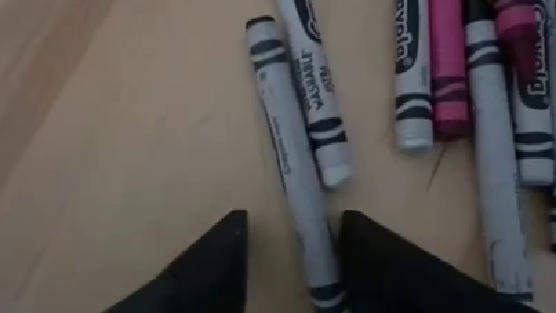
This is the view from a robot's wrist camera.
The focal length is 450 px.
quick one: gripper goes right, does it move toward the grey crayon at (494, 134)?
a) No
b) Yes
b
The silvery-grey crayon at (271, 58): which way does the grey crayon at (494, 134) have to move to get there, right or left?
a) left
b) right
a
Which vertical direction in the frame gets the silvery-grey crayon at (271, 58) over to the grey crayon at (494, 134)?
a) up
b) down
b
